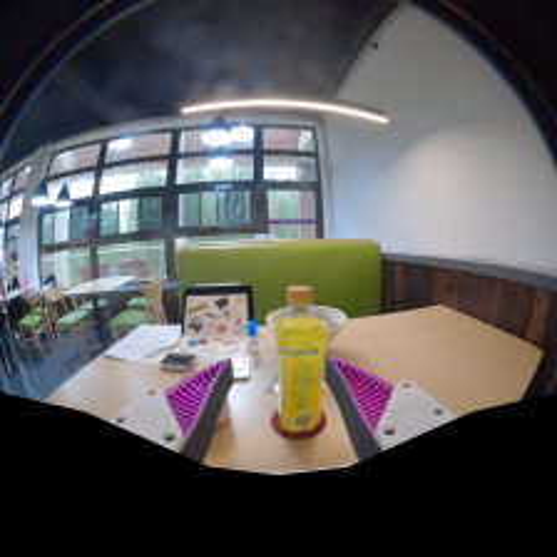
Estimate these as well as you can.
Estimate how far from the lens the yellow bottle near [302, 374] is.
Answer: Somewhere near 21.7 cm.
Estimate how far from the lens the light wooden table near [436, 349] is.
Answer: Somewhere near 45.4 cm.
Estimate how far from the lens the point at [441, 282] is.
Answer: Somewhere near 80.6 cm.
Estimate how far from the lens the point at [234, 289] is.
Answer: Somewhere near 72.3 cm.
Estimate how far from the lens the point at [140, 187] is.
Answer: Somewhere near 261.4 cm.
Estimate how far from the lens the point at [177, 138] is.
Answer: Somewhere near 256.5 cm.
